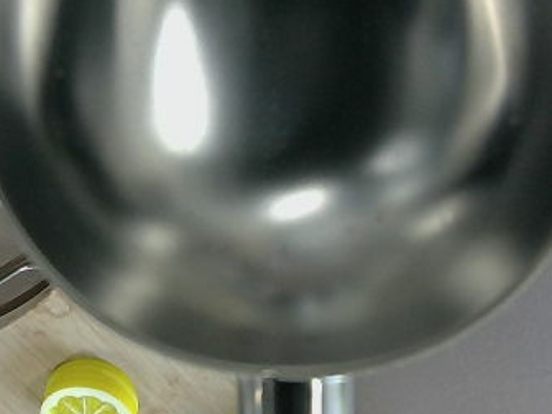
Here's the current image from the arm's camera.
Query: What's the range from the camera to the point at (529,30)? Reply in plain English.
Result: Depth: 108 mm.
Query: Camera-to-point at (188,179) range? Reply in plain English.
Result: Around 106 mm.
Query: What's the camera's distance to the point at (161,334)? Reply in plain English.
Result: Roughly 108 mm.
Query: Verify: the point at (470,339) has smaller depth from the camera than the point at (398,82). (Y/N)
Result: N
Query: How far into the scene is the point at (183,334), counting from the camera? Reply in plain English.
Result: Close to 108 mm.
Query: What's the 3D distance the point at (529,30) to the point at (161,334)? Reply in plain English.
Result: ~66 mm
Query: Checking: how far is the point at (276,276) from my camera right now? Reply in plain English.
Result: It's roughly 107 mm from the lens.
